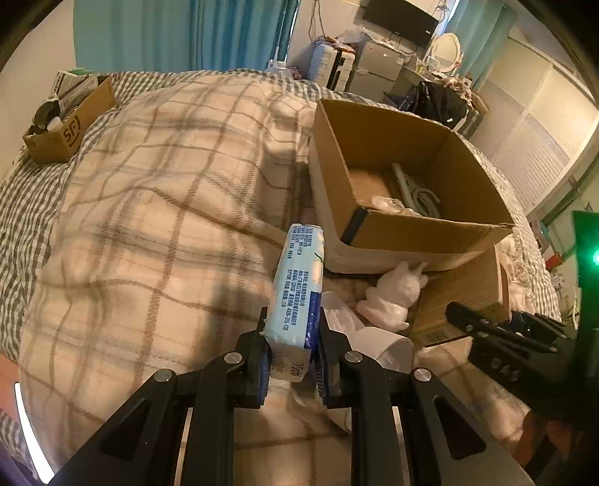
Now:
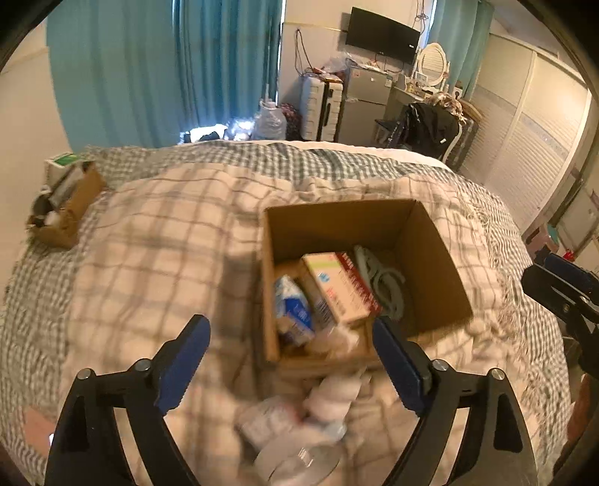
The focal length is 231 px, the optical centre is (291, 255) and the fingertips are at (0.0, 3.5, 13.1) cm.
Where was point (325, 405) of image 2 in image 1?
[388, 304]
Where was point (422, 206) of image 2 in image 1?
[455, 136]
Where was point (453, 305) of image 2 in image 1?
[493, 212]
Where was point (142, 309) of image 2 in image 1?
[166, 178]
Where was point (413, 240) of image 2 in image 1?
[447, 165]
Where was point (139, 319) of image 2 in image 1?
[160, 184]
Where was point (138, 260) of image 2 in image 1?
[163, 139]
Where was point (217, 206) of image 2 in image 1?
[257, 105]
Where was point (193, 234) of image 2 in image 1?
[232, 121]
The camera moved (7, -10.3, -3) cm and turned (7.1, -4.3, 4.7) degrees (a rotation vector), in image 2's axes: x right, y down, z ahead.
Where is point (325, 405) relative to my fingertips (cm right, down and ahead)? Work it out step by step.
In image 1: (388, 304)
Lens distortion: significant, but it mostly cancels in the depth
Corrected for the turn = (388, 304) rotated by (-7.1, 4.3, -4.7) degrees = (418, 328)
Parallax in x = 418 − 325 = 93 px
Pixels from centre = 418 − 291 = 127 px
Depth = (focal length × move right − pixels from centre × move ahead) ÷ parallax = (231 × 7 − 127 × (-3)) ÷ 93 = (1617 − (-381)) ÷ 93 = 1998 ÷ 93 = 21.5 cm
Right of the camera ≈ 3.8 cm
Down from the camera ≈ 16.7 cm
Offset = (right, down, depth) − fingertips = (3.8, 16.7, 21.5) − (0.0, 3.5, 13.1) = (3.8, 13.2, 8.4) cm
Would the fingertips close on that exact spot? no
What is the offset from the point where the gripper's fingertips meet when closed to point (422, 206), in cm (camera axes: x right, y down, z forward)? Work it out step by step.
In image 1: (455, 136)
Lens distortion: too large to triangulate
Depth ≈ 28.0 cm
Right of the camera ≈ 18.2 cm
Down from the camera ≈ -6.8 cm
Offset = (right, down, depth) − fingertips = (18.2, -6.8, 28.0) − (0.0, 3.5, 13.1) = (18.2, -10.3, 14.9) cm
Would the fingertips close on that exact spot? no
